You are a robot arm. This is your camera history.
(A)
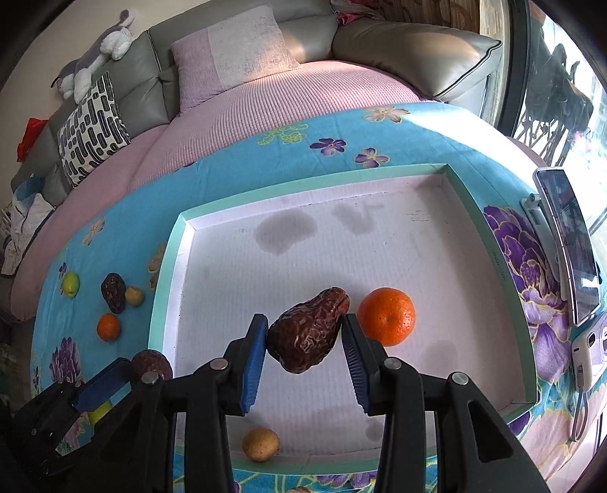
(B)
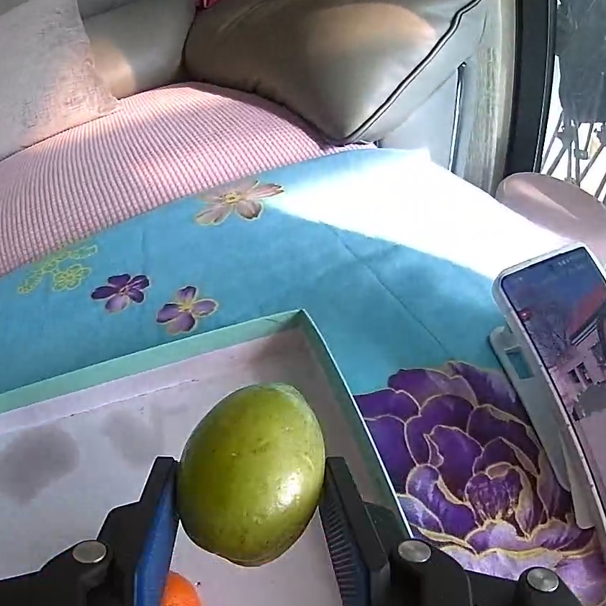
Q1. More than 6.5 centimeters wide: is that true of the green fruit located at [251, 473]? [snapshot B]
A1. No.

